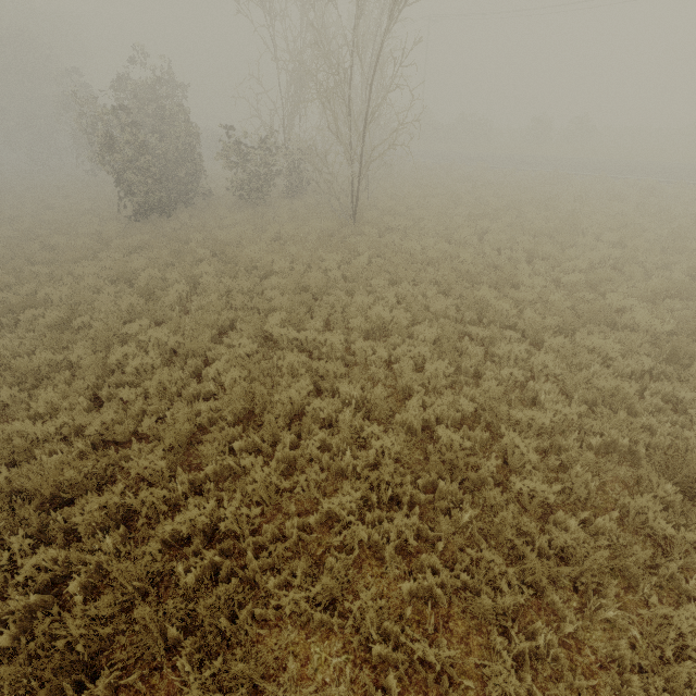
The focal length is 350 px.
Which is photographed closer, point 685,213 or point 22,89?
point 685,213

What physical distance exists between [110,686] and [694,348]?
10131 millimetres

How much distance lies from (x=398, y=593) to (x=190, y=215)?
19.6 metres

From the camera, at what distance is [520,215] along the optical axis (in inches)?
605

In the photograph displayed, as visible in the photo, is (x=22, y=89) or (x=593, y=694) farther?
(x=22, y=89)

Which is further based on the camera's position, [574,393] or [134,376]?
[134,376]

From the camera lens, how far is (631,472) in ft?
16.5

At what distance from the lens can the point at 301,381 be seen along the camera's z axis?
6.61 m

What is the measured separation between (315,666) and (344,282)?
342 inches

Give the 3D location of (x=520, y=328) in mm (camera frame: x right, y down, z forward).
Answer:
(4024, -444, 8125)

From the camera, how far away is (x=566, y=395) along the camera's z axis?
261 inches

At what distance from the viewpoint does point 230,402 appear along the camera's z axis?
20.8 feet

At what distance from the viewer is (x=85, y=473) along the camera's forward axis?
5.21 m

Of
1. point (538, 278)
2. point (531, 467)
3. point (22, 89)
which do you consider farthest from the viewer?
point (22, 89)

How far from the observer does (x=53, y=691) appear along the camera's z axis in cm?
323

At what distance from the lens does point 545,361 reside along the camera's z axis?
6.63 metres

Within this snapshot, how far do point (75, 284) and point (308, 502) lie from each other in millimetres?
10448

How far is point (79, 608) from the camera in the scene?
3.86 m

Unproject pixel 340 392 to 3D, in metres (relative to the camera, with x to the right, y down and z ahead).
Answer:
(-0.13, 0.84, 6.62)

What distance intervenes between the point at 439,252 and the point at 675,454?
28.1ft

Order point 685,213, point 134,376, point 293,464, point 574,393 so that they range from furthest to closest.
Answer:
1. point 685,213
2. point 134,376
3. point 574,393
4. point 293,464

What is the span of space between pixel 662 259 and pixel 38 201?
33.0 metres
